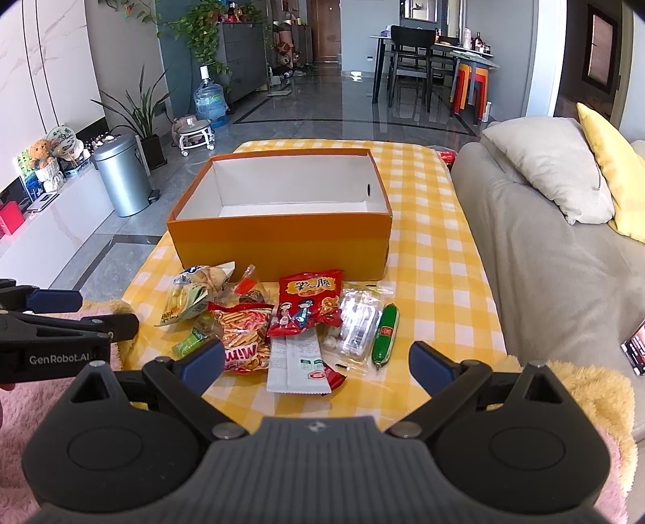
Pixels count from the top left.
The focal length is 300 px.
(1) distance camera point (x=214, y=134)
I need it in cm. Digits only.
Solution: 216.9
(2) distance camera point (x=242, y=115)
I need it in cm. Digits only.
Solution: 252.0
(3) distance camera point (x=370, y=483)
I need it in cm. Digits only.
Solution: 4.1
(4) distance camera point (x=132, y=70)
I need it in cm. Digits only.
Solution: 148.2
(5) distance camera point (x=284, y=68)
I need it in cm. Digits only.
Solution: 398.0
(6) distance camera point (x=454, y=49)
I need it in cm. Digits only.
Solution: 212.8
